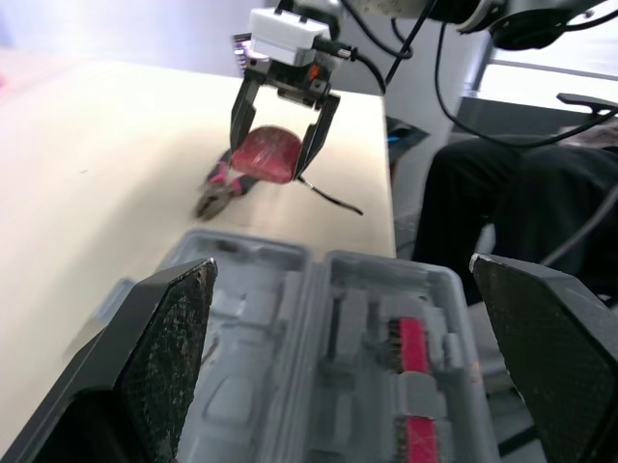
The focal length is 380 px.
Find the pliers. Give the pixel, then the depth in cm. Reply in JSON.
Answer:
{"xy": [219, 184], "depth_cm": 41.9}

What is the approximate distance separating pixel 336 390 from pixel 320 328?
1.83 inches

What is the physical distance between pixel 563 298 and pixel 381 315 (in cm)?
23.1

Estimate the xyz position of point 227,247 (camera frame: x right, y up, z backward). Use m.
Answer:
(-0.075, -0.014, -0.343)

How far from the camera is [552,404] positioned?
6.9 centimetres

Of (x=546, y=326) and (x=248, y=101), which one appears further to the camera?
(x=248, y=101)

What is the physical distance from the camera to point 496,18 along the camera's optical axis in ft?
1.084

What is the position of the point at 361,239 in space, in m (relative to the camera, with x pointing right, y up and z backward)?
(0.050, -0.008, -0.374)

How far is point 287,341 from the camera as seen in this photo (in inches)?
10.37

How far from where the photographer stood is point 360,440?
0.741ft

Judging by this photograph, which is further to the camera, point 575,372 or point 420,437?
point 420,437

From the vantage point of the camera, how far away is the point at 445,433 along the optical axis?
9.06 inches

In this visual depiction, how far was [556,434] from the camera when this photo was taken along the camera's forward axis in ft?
0.225

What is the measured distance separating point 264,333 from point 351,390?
74 mm

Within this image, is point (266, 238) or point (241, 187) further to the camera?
point (241, 187)

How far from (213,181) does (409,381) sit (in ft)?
0.954

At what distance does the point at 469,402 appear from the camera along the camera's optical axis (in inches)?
9.10

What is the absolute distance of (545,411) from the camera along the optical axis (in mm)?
72
